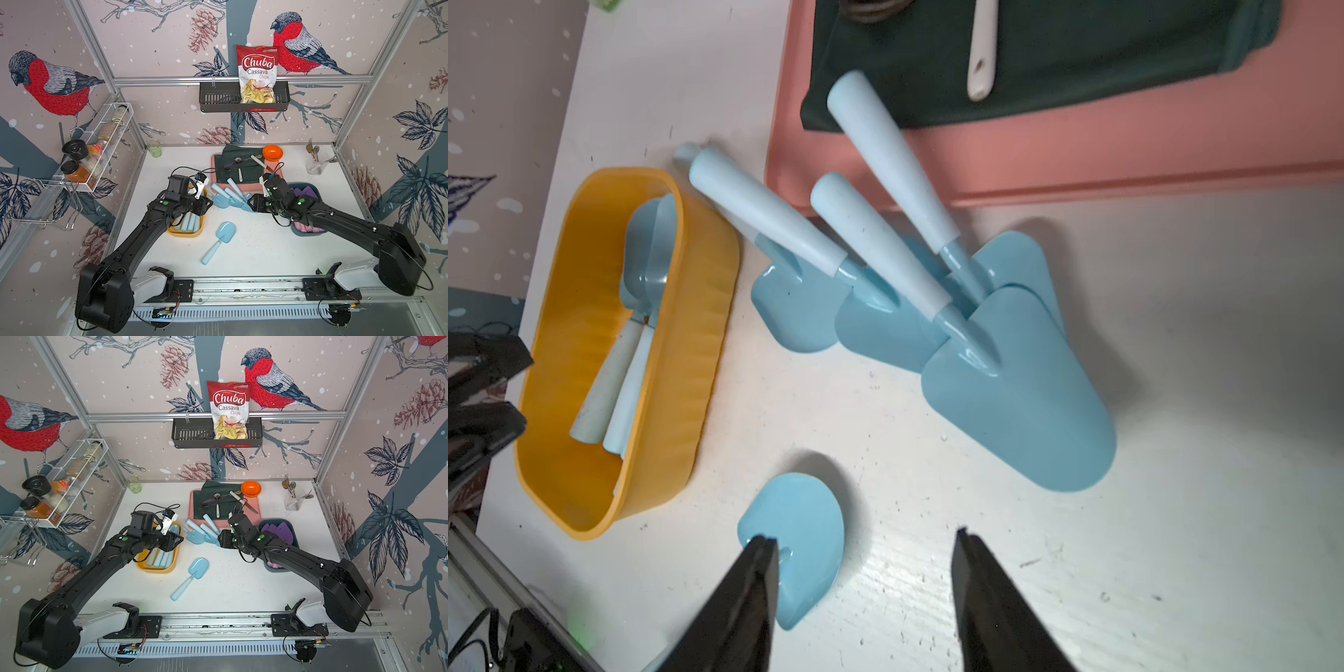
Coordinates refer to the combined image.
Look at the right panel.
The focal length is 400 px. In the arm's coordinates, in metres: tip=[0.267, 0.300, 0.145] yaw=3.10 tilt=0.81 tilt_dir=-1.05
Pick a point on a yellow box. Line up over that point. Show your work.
Yellow box: pixel (681, 355)
Spot straight below the gripper: (988, 478)
Error right in the image: about -0.194 m
Error up in the image: about 0.066 m
Image right, in the arm's axes = (cos(yaw), sin(yaw)) = (cos(3.10), sin(3.10)) = (-0.999, 0.042)
Image up, in the arm's axes = (-sin(yaw), cos(yaw)) = (-0.042, -0.999)
Move = error right * image right + error up * image up = -0.194 * (-0.999, 0.042) + 0.066 * (-0.042, -0.999) = (0.191, -0.074) m
New position = tip + move = (0.267, 0.300) + (0.191, -0.074) = (0.458, 0.226) m
Distance to move = sqrt(0.191^2 + (-0.074)^2) = 0.205 m
Lined up already (within 0.02 m)? 0.205 >= 0.02, so no
